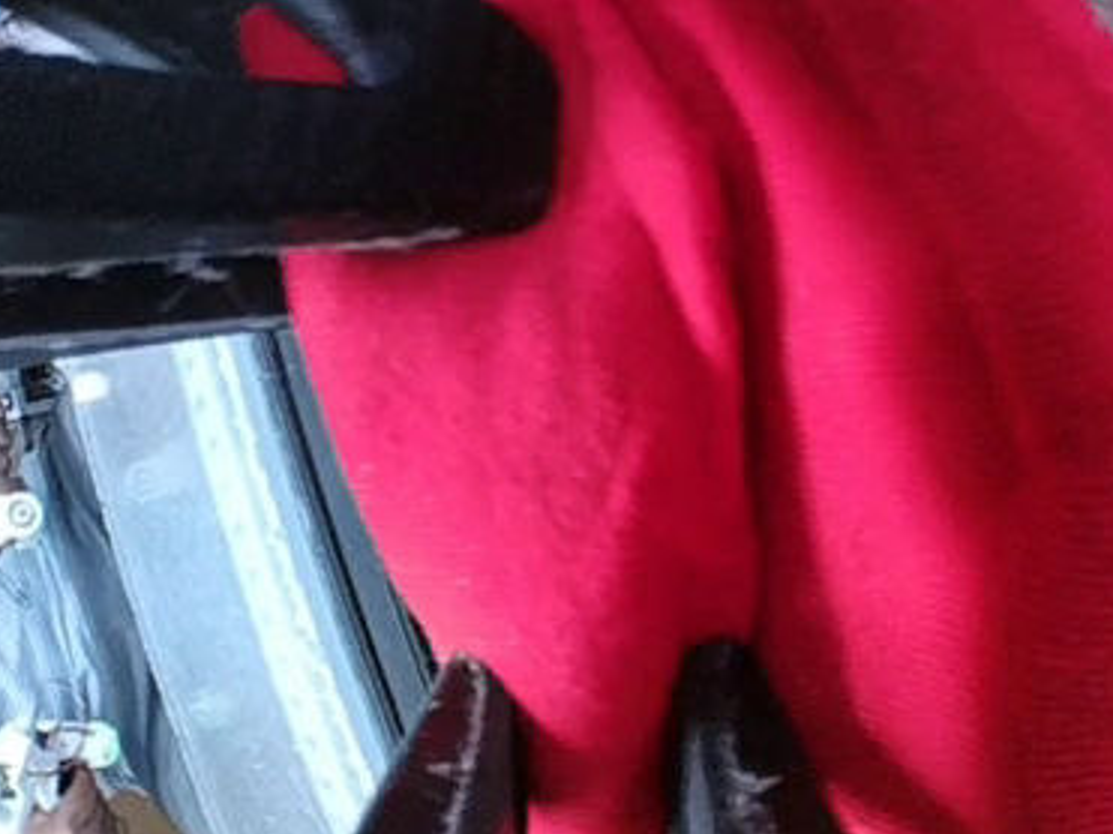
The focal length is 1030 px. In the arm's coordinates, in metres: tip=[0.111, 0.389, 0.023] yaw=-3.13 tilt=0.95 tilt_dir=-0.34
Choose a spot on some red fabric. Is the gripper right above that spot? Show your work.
Red fabric: at (874, 370)
Spot straight below the gripper: (607, 702)
Gap right in the picture ≈ 0.015 m
Gap up in the picture ≈ 0.031 m
Picture right, in the arm's axes = (cos(yaw), sin(yaw)) = (cos(-3.13), sin(-3.13)) = (-1.000, -0.012)
Picture up, in the arm's axes = (-sin(yaw), cos(yaw)) = (0.012, -1.000)
Move = gap right * picture right + gap up * picture up = 0.015 * (-1.000, -0.012) + 0.031 * (0.012, -1.000) = (-0.015, -0.031) m
New position = tip + move = (0.111, 0.389) + (-0.015, -0.031) = (0.096, 0.358) m
Distance to move = sqrt((-0.015)^2 + (-0.031)^2) = 0.034 m
Lined up (within 0.02 m)? 0.034 >= 0.02, so no
